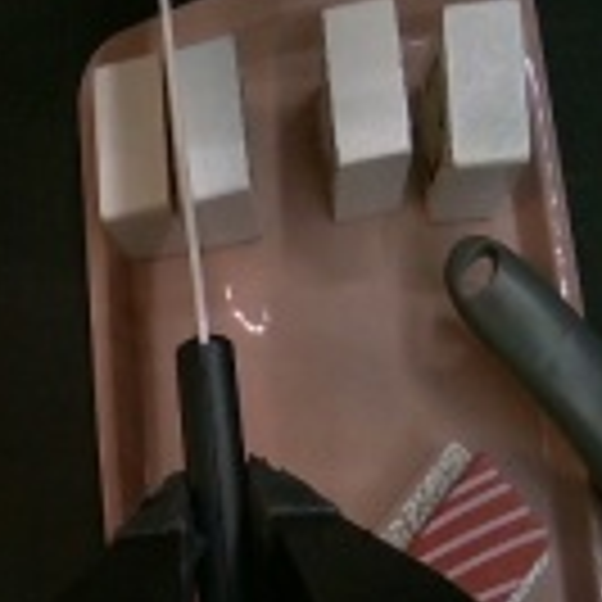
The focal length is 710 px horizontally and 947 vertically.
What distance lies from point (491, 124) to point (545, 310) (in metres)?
0.040

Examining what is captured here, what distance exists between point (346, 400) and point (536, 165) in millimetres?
78

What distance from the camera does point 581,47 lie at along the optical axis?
252 millimetres

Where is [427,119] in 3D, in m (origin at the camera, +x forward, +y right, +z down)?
(0.231, 0.038, -0.041)

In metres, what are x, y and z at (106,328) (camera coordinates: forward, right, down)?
(0.226, -0.063, 0.006)

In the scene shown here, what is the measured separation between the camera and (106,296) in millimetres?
228

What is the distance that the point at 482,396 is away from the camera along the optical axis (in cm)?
22.6

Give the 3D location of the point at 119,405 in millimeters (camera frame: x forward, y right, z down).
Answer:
(223, -58, 25)

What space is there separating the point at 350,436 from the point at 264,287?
4.6 cm

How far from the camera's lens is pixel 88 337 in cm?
24.5

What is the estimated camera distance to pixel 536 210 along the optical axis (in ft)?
0.757

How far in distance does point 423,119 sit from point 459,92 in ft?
0.107

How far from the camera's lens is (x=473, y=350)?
0.751 feet

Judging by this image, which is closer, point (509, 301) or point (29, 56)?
point (509, 301)

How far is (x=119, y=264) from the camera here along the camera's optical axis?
0.773 feet

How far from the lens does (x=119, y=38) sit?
0.244 meters

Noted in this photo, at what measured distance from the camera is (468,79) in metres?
0.206

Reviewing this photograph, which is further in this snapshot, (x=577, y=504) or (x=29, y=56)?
(x=29, y=56)

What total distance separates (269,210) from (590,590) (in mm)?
129

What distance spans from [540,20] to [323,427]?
0.124 meters
